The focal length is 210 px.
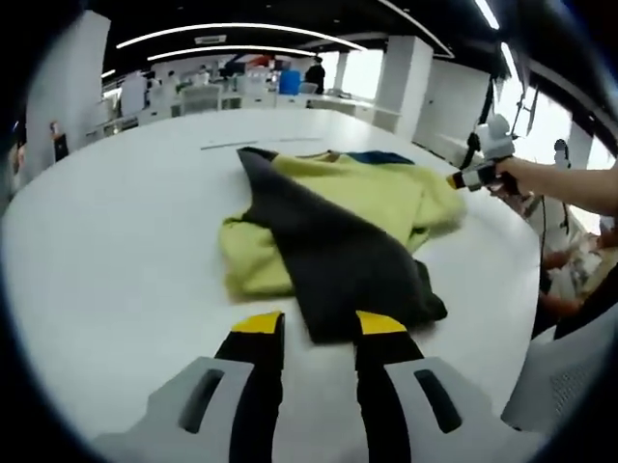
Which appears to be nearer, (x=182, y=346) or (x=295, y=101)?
(x=182, y=346)

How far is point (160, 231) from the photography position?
16.8 centimetres

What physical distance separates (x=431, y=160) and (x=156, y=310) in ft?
2.311

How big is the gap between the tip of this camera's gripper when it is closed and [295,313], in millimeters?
17

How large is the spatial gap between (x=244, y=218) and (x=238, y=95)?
2.337 meters

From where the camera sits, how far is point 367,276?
129 mm

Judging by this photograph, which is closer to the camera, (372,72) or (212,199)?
(212,199)

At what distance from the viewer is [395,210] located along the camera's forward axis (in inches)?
9.59

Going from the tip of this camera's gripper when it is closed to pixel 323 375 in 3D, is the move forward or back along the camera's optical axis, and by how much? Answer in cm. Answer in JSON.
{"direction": "back", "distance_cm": 2.4}

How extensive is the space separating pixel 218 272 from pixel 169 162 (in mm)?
294

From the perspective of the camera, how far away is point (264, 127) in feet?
1.707

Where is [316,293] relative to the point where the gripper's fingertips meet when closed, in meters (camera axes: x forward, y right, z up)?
(0.006, 0.002, 0.007)

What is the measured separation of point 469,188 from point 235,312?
14.81 inches

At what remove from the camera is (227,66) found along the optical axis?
3927mm

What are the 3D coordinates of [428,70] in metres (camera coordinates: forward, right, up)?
(2.995, 2.427, 3.442)

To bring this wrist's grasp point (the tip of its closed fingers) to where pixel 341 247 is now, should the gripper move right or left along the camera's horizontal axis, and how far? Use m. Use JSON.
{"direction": "right", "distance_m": 0.019}

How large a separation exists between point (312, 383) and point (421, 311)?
0.286ft

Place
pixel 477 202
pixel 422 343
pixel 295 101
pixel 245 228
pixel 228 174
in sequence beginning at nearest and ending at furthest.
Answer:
pixel 422 343, pixel 245 228, pixel 228 174, pixel 477 202, pixel 295 101

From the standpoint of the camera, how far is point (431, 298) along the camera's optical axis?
0.133m

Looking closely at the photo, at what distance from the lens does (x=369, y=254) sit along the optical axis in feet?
0.451

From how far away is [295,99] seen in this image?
83.19 inches

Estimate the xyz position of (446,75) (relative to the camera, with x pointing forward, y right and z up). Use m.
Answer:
(2.992, 2.959, 3.489)

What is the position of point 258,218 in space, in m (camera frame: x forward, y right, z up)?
(0.174, -0.052, 0.008)

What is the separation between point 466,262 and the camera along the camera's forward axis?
0.201 metres

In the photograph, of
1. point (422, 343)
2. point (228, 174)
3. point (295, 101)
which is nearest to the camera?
point (422, 343)

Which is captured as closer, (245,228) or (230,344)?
(230,344)

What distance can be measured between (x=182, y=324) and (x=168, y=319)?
12 mm
